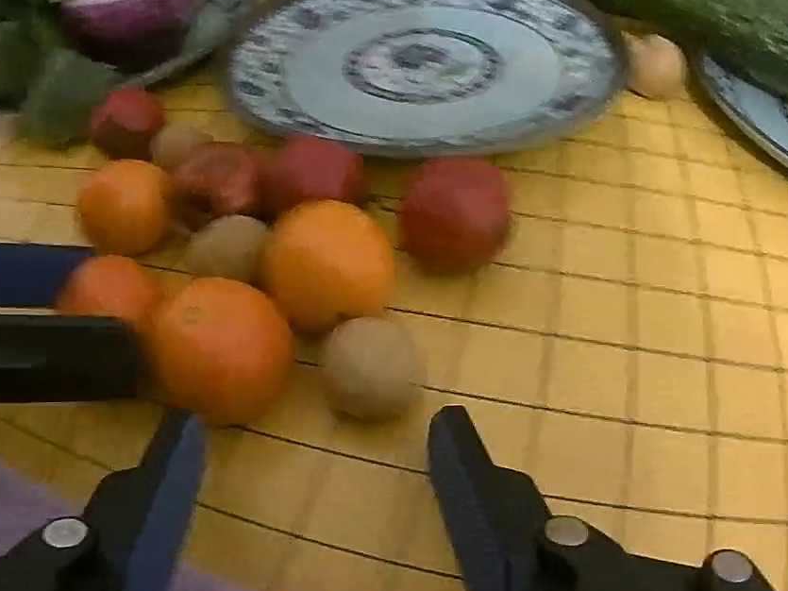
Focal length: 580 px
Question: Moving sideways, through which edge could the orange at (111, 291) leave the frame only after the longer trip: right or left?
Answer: right

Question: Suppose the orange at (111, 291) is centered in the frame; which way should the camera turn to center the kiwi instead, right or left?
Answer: right

